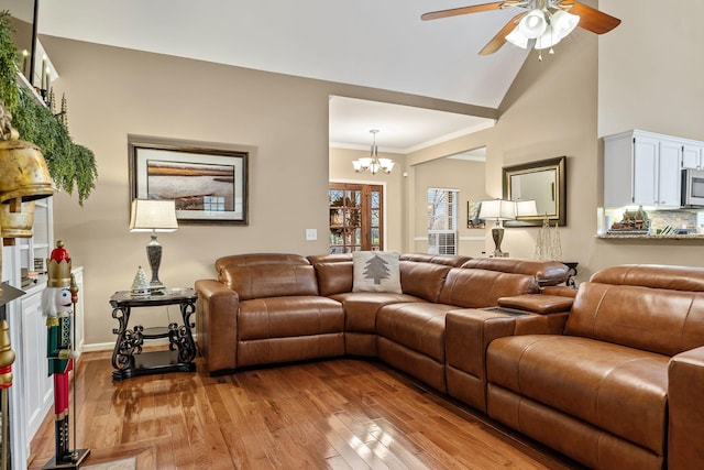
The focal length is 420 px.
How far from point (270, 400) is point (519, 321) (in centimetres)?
165

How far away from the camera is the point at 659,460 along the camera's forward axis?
1.58m

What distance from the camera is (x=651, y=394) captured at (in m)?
1.62

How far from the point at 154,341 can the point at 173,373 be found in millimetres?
1031

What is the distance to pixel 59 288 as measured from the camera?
1771 mm

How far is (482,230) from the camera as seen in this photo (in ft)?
28.8

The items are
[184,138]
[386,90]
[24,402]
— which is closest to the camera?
[24,402]

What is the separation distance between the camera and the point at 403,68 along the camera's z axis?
4.91 metres

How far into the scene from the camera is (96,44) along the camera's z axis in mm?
3805

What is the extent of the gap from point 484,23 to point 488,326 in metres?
3.64

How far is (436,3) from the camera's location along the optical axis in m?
4.18

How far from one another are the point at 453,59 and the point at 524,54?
1.05m

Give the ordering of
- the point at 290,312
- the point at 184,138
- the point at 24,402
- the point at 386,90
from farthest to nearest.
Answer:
1. the point at 386,90
2. the point at 184,138
3. the point at 290,312
4. the point at 24,402

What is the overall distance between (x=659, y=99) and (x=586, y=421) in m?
4.78

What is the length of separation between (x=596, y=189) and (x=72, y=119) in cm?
530

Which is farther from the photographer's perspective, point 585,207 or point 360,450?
point 585,207

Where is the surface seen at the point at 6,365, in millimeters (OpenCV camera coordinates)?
(-822, 311, 998)

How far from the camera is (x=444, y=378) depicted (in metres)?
2.72

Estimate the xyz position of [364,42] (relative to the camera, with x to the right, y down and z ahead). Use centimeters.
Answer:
(13, -205, 447)

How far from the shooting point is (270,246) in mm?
4523

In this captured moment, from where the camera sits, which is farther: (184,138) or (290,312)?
(184,138)

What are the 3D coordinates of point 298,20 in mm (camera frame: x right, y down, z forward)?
(-520, -2090, 4090)
